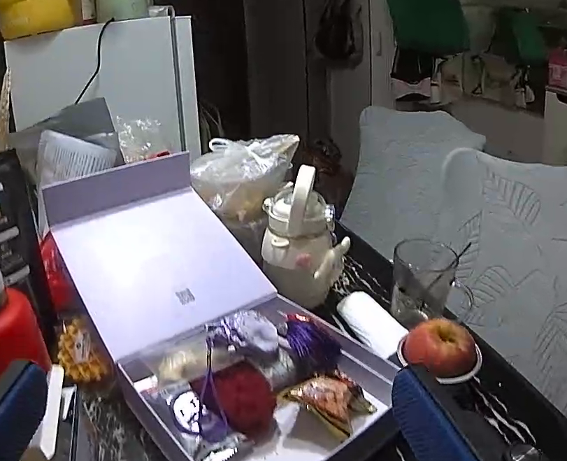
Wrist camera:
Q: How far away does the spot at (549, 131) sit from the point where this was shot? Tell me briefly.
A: Somewhere near 62.0 inches.
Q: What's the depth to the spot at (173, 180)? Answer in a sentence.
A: That's 24.2 inches.
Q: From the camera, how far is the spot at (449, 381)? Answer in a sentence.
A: The spot at (449, 381) sits about 15.6 inches away.
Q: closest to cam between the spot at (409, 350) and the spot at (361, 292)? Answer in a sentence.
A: I'd say the spot at (409, 350).
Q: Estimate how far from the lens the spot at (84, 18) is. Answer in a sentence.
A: I'd estimate 41.9 inches.
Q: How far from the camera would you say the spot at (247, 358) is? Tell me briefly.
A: 17.1 inches from the camera.
